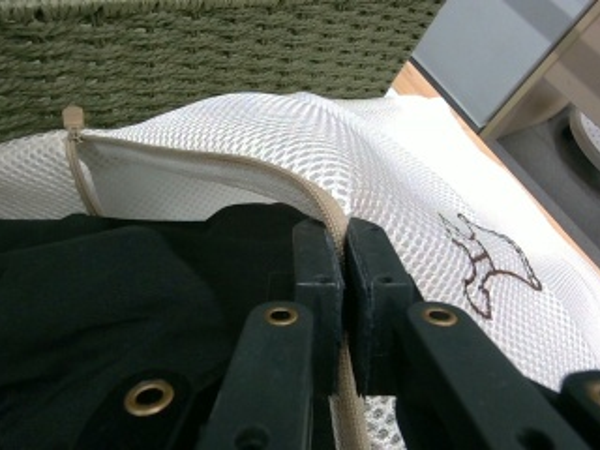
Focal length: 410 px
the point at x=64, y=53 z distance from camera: 199 millimeters
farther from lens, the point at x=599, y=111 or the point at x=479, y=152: the point at x=599, y=111
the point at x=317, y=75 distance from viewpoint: 321 millimeters
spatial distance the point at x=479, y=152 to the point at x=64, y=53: 350 millimeters
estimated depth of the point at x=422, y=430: 64 millimeters
